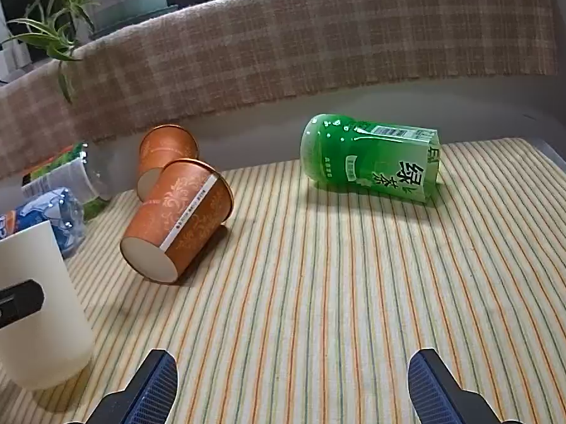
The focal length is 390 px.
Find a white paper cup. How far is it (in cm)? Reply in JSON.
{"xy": [42, 349], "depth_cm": 19.2}
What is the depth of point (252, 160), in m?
0.469
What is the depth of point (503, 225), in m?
0.276
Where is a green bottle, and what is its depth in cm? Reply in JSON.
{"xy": [389, 158], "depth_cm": 30.2}
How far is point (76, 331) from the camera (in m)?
0.211
